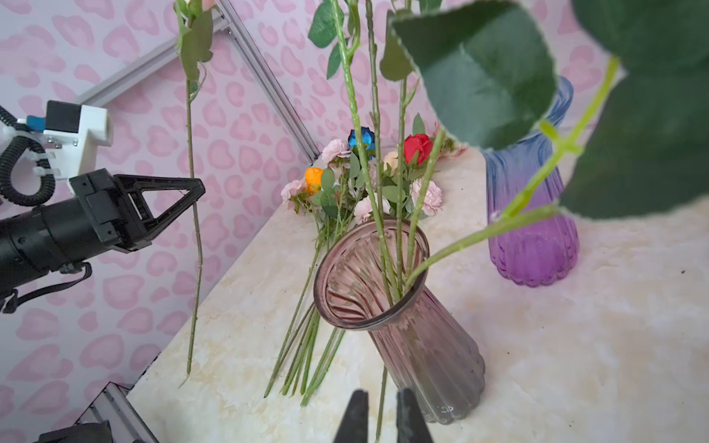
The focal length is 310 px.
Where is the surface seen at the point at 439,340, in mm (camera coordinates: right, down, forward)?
(76, 99, 266)

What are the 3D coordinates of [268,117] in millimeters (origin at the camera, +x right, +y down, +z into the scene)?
(-243, -280, 920)

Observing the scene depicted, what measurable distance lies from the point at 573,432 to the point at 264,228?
72.0 centimetres

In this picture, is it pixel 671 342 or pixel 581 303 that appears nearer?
pixel 671 342

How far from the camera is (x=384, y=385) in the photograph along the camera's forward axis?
38.5 cm

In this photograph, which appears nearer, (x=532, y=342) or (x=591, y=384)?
(x=591, y=384)

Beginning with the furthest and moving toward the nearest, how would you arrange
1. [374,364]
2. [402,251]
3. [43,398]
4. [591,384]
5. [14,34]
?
[43,398] > [14,34] > [374,364] > [591,384] > [402,251]

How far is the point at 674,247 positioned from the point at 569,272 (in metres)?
0.111

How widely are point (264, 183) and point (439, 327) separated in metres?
0.764

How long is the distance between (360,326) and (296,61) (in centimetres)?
77.1

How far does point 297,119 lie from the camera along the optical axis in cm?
95.4

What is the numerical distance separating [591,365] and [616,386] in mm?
25

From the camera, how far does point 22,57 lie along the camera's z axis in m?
0.582

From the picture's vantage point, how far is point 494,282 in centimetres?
40.7

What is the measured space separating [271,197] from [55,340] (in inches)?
20.85

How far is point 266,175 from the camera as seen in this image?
0.928 m

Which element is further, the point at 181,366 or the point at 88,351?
the point at 88,351

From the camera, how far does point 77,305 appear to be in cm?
64.6

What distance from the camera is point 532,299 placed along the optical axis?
366 millimetres

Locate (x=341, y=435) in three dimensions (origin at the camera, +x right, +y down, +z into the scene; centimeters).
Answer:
(-0.3, 4.8, 7.2)

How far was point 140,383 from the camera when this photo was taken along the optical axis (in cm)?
63.5

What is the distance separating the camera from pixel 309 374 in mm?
456

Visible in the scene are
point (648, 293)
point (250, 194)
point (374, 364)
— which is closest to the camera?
point (648, 293)
